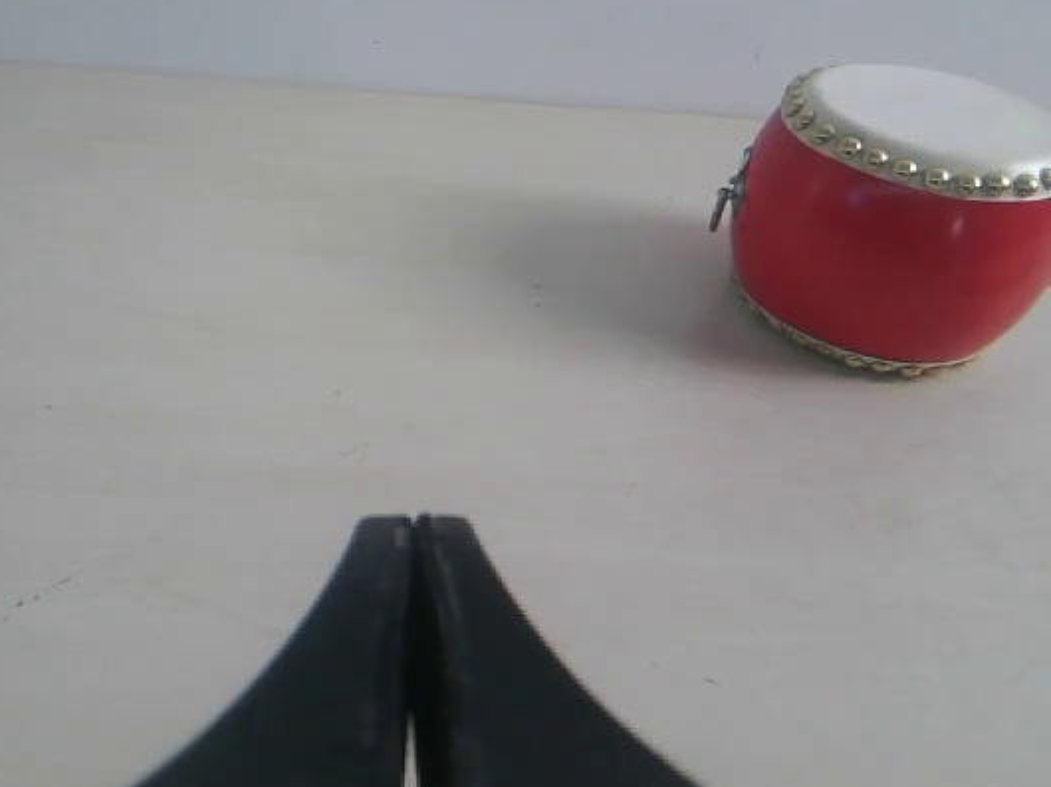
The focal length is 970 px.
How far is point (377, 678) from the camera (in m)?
0.08
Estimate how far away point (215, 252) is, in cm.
49.7
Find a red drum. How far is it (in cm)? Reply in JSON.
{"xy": [889, 197], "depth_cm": 39.4}
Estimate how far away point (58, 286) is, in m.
0.47
